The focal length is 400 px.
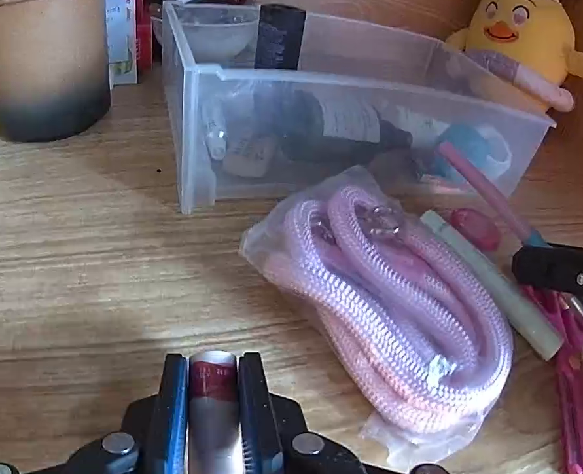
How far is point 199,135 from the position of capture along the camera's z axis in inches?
6.81

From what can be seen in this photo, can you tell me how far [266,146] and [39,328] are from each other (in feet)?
0.430

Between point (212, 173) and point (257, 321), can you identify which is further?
point (212, 173)

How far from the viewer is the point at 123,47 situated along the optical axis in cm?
28.5

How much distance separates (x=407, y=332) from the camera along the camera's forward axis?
14.7 centimetres

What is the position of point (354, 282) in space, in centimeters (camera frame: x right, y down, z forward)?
(2.5, 1.7, 15.6)

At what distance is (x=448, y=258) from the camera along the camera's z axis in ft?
0.564

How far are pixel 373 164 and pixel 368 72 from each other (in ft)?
0.574

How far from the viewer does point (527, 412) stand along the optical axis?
150mm

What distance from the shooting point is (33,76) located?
191 mm

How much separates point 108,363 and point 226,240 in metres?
0.083

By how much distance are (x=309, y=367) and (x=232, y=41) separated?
283 mm

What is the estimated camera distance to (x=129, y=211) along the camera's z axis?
0.193 meters

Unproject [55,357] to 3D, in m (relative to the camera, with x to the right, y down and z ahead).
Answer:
(-0.087, 0.045, 0.127)

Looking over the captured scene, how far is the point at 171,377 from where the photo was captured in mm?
97

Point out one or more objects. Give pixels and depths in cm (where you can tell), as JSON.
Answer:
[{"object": "table", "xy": [6, 262], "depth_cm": 15.2}, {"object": "bagged pink rope", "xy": [386, 301]}, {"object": "pale green tube", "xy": [491, 288]}, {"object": "lidded brown mug", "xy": [46, 52], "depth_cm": 18.5}, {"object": "red cap", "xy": [212, 386], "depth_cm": 10.2}]

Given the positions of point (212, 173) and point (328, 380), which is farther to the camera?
point (212, 173)

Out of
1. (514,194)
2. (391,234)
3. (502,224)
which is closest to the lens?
(391,234)
